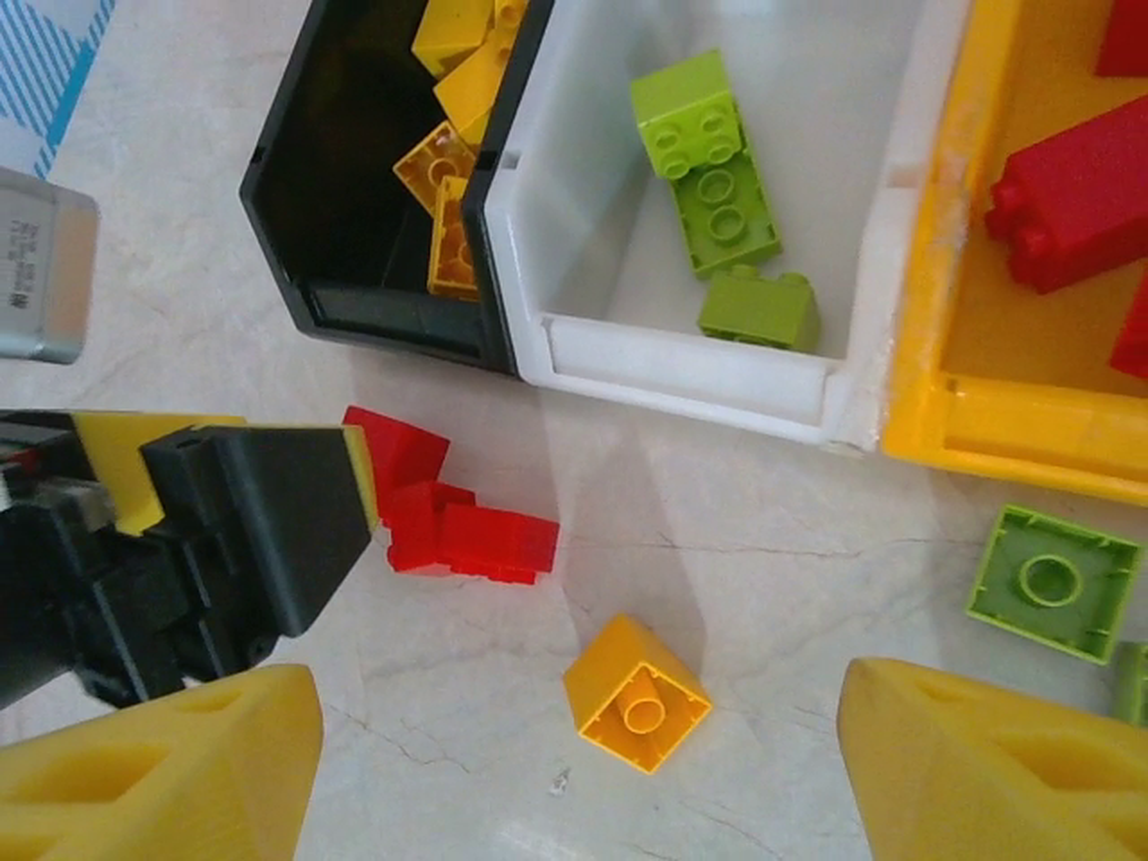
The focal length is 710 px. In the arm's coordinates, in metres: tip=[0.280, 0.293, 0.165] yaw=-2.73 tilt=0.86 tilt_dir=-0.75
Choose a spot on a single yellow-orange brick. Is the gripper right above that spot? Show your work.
Single yellow-orange brick: pixel (637, 691)
Spot straight below the gripper: (774, 673)
Error right in the image ~ -0.038 m
Error up in the image ~ -0.005 m
Image right, in the arm's axes = (cos(yaw), sin(yaw)) = (cos(-2.73), sin(-2.73)) = (-0.916, -0.400)
Image up, in the arm's axes = (-sin(yaw), cos(yaw)) = (0.400, -0.916)
Move = error right * image right + error up * image up = -0.038 * (-0.916, -0.400) + (-0.005) * (0.400, -0.916) = (0.033, 0.020) m
New position = tip + move = (0.280, 0.293) + (0.033, 0.020) = (0.313, 0.313) m
Distance to move = sqrt(0.033**2 + 0.020**2) = 0.039 m
Lined up (within 0.02 m)? 0.039 >= 0.02, so no
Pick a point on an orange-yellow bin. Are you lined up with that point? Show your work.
Orange-yellow bin: pixel (924, 269)
Spot straight below the gripper: (774, 673)
Error right in the image ~ 0.055 m
Error up in the image ~ 0.088 m
Image right, in the arm's axes = (cos(yaw), sin(yaw)) = (cos(-2.73), sin(-2.73)) = (-0.916, -0.400)
Image up, in the arm's axes = (-sin(yaw), cos(yaw)) = (0.400, -0.916)
Move = error right * image right + error up * image up = 0.055 * (-0.916, -0.400) + 0.088 * (0.400, -0.916) = (-0.015, -0.103) m
New position = tip + move = (0.280, 0.293) + (-0.015, -0.103) = (0.265, 0.190) m
Distance to move = sqrt((-0.015)**2 + (-0.103)**2) = 0.104 m
Lined up (within 0.02 m)? 0.104 >= 0.02, so no
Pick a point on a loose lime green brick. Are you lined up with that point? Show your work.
Loose lime green brick: pixel (1050, 583)
Spot straight below the gripper: (774, 673)
Error right in the image ~ 0.076 m
Error up in the image ~ 0.022 m
Image right, in the arm's axes = (cos(yaw), sin(yaw)) = (cos(-2.73), sin(-2.73)) = (-0.916, -0.400)
Image up, in the arm's axes = (-sin(yaw), cos(yaw)) = (0.400, -0.916)
Move = error right * image right + error up * image up = 0.076 * (-0.916, -0.400) + 0.022 * (0.400, -0.916) = (-0.061, -0.051) m
New position = tip + move = (0.280, 0.293) + (-0.061, -0.051) = (0.219, 0.242) m
Distance to move = sqrt((-0.061)**2 + (-0.051)**2) = 0.080 m
Lined up (within 0.02 m)? 0.080 >= 0.02, so no
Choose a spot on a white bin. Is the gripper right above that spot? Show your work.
White bin: pixel (682, 359)
Spot straight below the gripper: (774, 673)
Error right in the image ~ -0.011 m
Error up in the image ~ 0.092 m
Image right, in the arm's axes = (cos(yaw), sin(yaw)) = (cos(-2.73), sin(-2.73)) = (-0.916, -0.400)
Image up, in the arm's axes = (-sin(yaw), cos(yaw)) = (0.400, -0.916)
Move = error right * image right + error up * image up = -0.011 * (-0.916, -0.400) + 0.092 * (0.400, -0.916) = (0.047, -0.080) m
New position = tip + move = (0.280, 0.293) + (0.047, -0.080) = (0.327, 0.213) m
Distance to move = sqrt(0.047**2 + (-0.080)**2) = 0.093 m
Lined up (within 0.02 m)? 0.093 >= 0.02, so no
